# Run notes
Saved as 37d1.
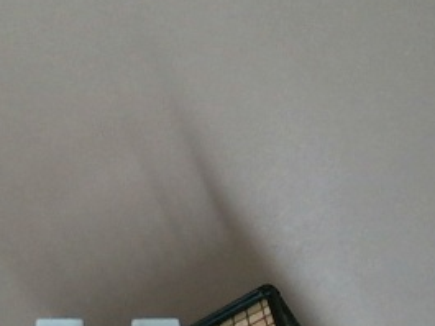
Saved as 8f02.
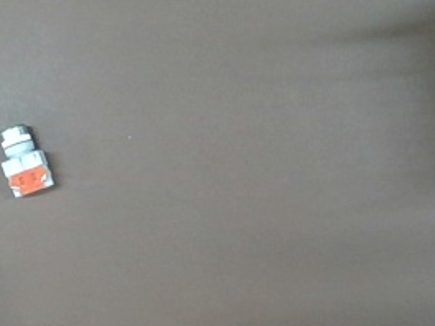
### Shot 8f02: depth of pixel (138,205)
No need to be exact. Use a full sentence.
The camera sees pixel (138,205) at a depth of 61 centimeters.

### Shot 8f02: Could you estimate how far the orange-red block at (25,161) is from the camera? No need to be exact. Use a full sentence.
The orange-red block at (25,161) is at a depth of 57 centimeters.

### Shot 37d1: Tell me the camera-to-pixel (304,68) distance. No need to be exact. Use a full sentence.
Pixel (304,68) sits 47 centimeters from the camera.

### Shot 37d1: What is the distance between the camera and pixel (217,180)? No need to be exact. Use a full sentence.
In camera coordinates, pixel (217,180) has a depth of 49 centimeters.

